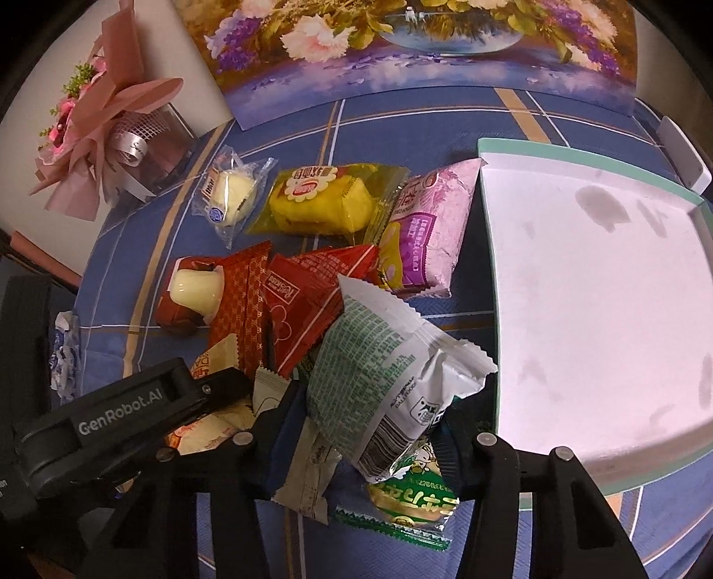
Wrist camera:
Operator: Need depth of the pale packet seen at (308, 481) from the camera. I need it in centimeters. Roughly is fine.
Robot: 12
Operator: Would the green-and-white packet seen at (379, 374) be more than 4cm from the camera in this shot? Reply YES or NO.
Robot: YES
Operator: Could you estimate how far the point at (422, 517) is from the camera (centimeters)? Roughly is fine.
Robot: 10
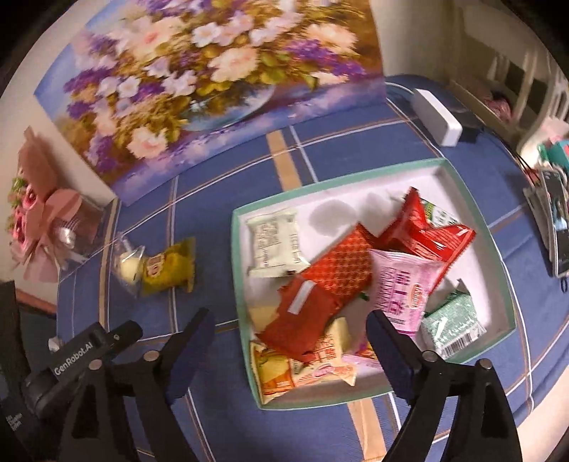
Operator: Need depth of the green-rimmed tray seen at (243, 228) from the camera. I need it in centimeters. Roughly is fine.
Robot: 27
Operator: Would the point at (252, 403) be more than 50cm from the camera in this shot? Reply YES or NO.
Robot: NO
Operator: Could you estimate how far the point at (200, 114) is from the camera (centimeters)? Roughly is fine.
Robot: 29
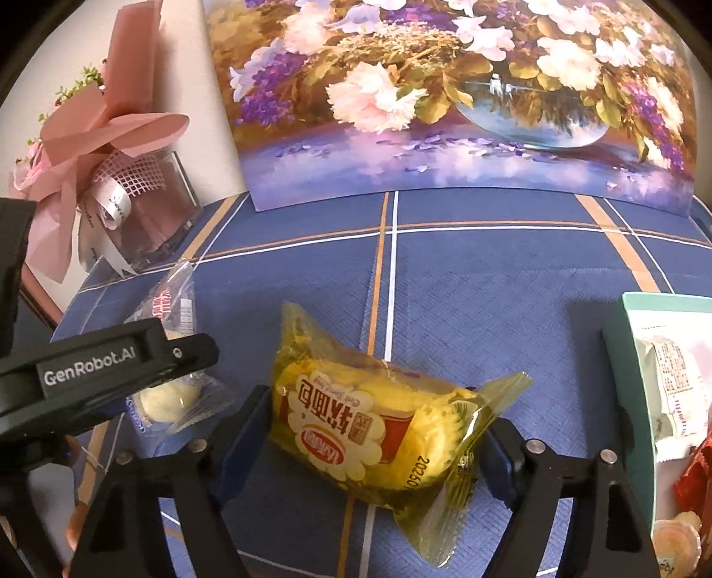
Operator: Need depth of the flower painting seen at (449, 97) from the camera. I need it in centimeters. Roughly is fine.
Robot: 20
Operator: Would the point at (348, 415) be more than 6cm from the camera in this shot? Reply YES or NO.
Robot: YES
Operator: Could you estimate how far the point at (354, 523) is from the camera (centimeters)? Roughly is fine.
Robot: 9
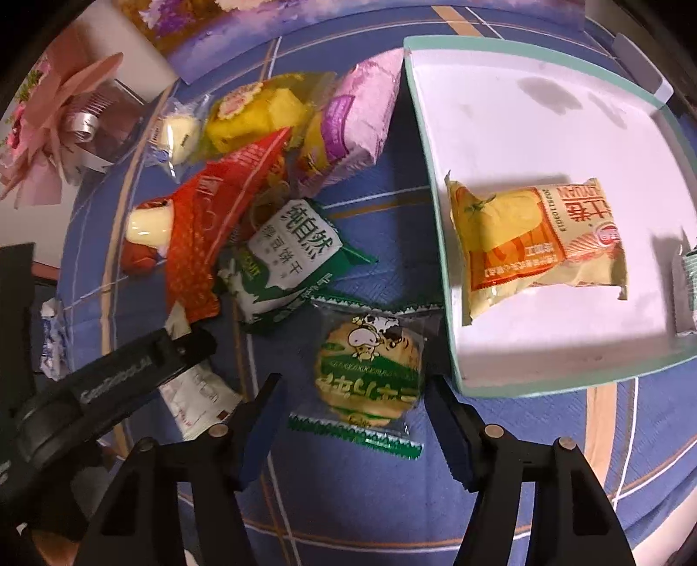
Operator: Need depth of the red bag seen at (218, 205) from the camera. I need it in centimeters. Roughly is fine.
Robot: 11
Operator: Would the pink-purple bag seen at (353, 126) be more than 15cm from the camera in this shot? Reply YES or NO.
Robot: NO
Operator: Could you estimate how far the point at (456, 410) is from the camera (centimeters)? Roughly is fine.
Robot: 8
